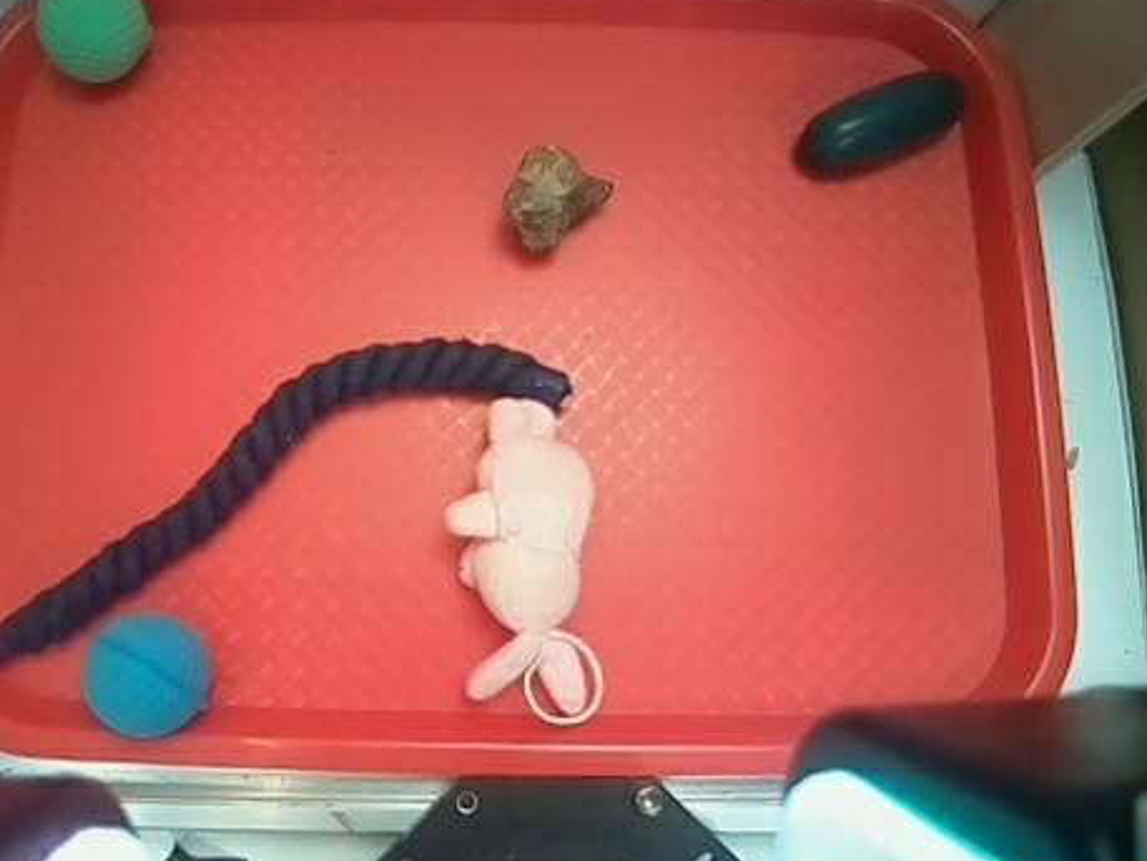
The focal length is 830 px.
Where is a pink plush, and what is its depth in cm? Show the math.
Pixel: (528, 530)
Endpoints: (515, 399), (526, 675)
Apparent span = √((526 − 515)² + (675 − 399)²) = 276 px
Actual span ≈ 9.4 cm
Depth = focal length × actual span ÷ apparent span = 830 × 9.4 ÷ 276 = 28.3 cm
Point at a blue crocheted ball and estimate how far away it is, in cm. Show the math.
Pixel: (146, 676)
Endpoints: (146, 613), (146, 739)
Apparent span = 739 − 613 = 126 px
Actual span ≈ 3.9 cm
Depth = focal length × actual span ÷ apparent span = 830 × 3.9 ÷ 126 = 25.7 cm
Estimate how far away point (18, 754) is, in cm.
27.5
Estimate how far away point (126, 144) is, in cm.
31.7
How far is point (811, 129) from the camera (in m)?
0.311
